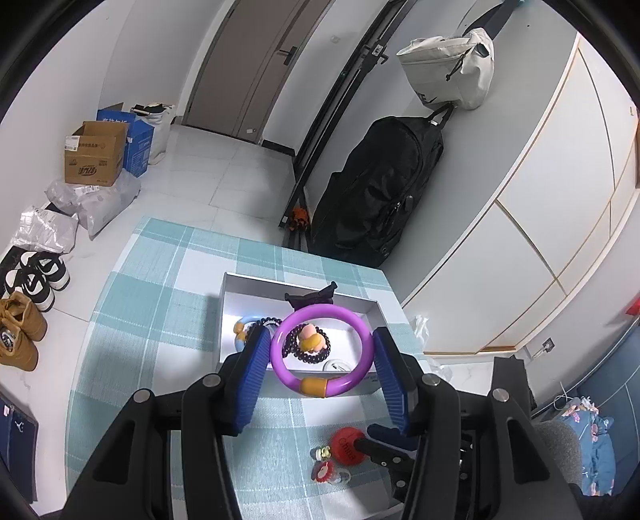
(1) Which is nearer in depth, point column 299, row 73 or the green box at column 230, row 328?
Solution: Not in frame
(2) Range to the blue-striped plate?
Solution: Not in view
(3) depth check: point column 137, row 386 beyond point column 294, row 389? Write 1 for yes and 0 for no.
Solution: 1
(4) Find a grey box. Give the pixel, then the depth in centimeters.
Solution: column 236, row 288, 23.5 centimetres
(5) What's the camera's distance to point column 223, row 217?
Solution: 111.0 centimetres
